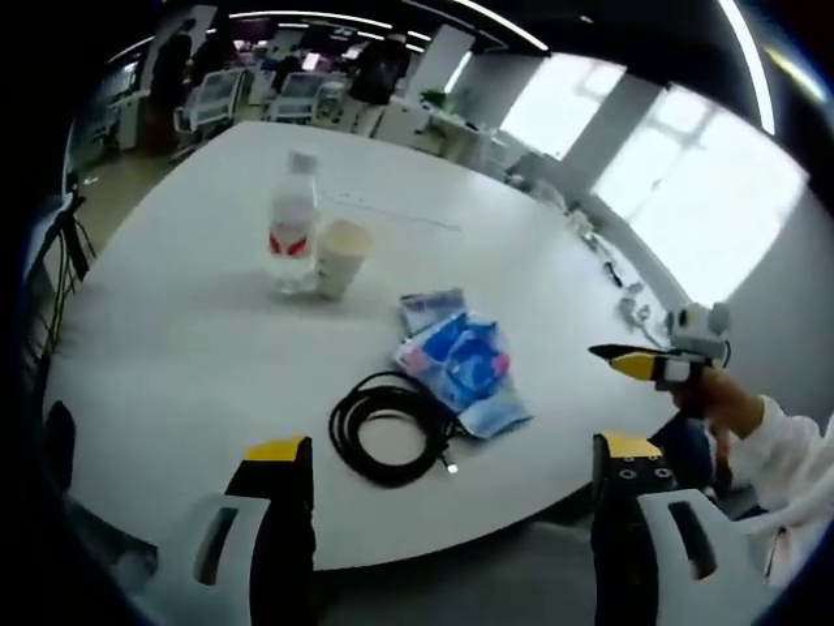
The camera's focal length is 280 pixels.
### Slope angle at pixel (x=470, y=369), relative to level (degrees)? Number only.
12

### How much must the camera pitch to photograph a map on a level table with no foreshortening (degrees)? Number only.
47

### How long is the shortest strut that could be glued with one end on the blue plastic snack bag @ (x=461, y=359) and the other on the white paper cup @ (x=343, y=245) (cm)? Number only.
9.4

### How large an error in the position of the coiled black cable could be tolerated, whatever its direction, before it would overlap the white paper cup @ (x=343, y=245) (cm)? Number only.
11.0

